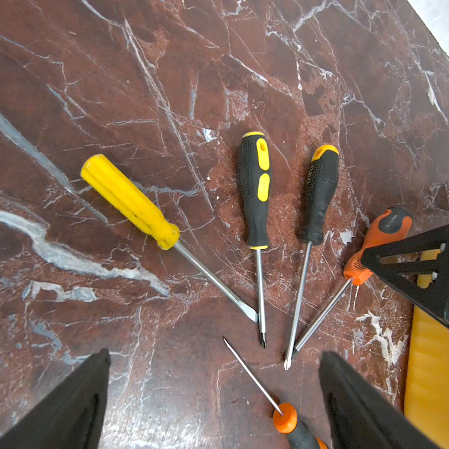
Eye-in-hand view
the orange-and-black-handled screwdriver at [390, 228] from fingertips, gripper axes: right by 7.0 inches, down by 1.2 inches, forward by 6.3 inches
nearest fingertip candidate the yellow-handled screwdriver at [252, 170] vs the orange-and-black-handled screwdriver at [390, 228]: yellow-handled screwdriver
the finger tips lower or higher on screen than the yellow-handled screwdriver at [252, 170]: lower
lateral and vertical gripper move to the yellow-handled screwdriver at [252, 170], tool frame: right by 1.2 inches, up by 1.4 inches
